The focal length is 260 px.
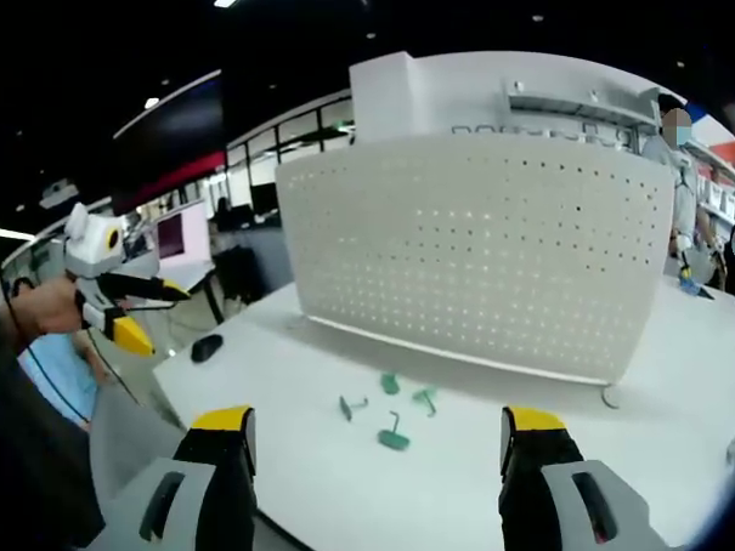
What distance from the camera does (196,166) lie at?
59.7 centimetres

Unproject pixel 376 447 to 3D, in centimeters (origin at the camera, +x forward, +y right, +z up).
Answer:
(28.3, 0.9, -22.4)

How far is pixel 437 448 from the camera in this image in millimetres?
268

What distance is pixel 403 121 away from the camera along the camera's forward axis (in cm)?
235.6

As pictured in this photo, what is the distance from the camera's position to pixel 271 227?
2463 mm

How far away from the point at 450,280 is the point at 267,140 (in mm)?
5126

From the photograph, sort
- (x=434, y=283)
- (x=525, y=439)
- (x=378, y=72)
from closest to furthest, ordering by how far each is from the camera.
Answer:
(x=525, y=439), (x=434, y=283), (x=378, y=72)

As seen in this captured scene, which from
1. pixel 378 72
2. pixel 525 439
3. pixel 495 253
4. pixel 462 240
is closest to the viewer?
pixel 525 439

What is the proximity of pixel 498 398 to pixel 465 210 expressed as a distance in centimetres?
28.6

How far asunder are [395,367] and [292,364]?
0.198 metres

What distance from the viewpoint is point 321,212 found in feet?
1.556

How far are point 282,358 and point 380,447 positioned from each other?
281mm

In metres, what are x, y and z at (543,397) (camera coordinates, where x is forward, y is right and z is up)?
(0.301, 0.276, -0.188)

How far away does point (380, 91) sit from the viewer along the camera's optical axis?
232.2 centimetres

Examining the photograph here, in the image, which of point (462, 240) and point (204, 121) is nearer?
point (462, 240)

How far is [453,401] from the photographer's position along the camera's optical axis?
0.339 metres

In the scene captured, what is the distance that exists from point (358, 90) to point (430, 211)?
9.629ft

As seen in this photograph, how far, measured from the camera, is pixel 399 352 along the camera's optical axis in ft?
1.534

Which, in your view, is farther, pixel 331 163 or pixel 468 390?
pixel 331 163

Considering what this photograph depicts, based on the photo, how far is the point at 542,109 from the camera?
1626 mm

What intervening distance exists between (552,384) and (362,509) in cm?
34.8

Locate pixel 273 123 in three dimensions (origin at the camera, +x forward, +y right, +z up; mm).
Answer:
(4018, -1775, 2892)
